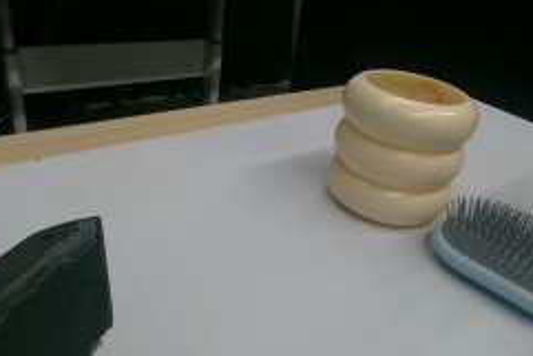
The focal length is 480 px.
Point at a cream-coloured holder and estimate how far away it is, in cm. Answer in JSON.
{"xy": [405, 127], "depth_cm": 32.8}
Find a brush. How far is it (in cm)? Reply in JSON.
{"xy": [494, 242], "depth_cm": 32.9}
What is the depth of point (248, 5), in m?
2.288
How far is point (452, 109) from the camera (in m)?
0.334
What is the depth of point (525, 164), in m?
0.533
